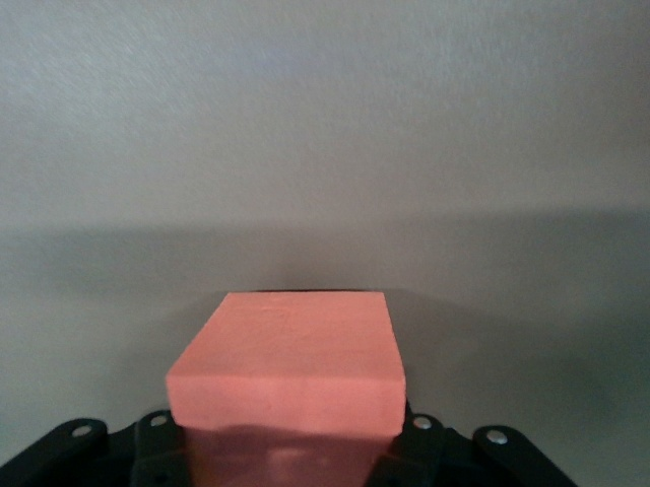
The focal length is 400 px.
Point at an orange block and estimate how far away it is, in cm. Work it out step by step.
Position in the image: (299, 362)
Endpoints: (174, 364), (401, 364)
Size in the image = 401 - 174 = 227 px
True size ≈ 6.4 cm
Distance = focal length * true size / size in the image = 400 * 6.4 / 227 = 11.3 cm
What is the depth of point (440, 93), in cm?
14.6
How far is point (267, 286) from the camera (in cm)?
16.5
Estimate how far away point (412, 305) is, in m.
0.166
